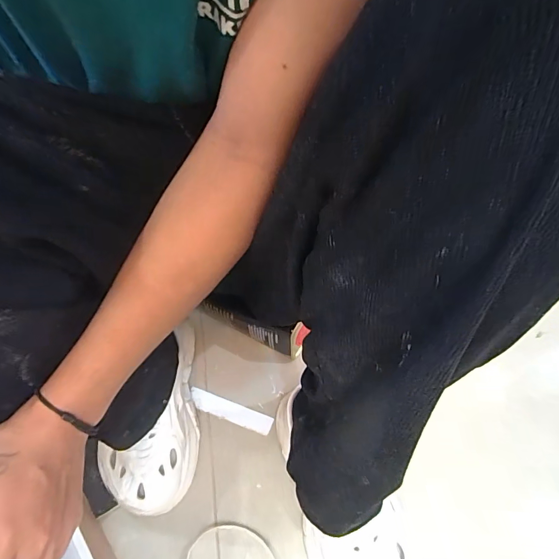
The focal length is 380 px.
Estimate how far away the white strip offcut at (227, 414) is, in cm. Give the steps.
Endpoints: (191, 396), (271, 428)
Physical span ~ 11.6 cm
Span in pixels = sqrt((271 - 191)**2 + (428 - 396)**2) = 86 px
Distance from the camera = focal length * physical span / span in pixels = 380 * 11.6 / 86 = 51.3 cm
